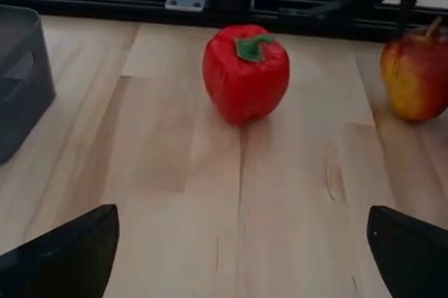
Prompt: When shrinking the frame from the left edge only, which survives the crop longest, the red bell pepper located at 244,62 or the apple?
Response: the apple

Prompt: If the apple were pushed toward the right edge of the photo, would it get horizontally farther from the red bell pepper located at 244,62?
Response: yes

